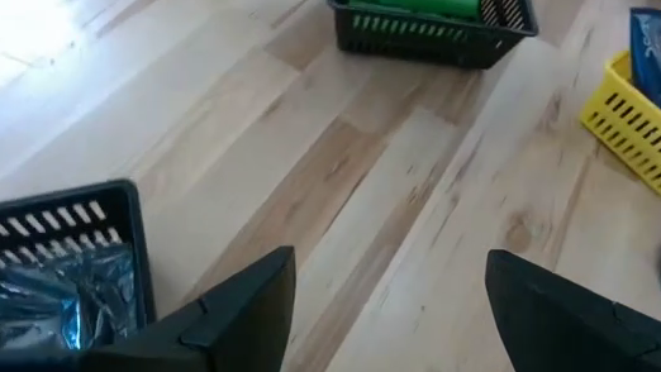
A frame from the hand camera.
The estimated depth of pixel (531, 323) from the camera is 0.077 m.
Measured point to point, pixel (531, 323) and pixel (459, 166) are 0.228 m apart.
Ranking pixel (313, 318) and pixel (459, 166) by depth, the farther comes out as pixel (459, 166).
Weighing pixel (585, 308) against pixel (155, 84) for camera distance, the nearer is pixel (585, 308).
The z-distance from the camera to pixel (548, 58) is 0.362 m.
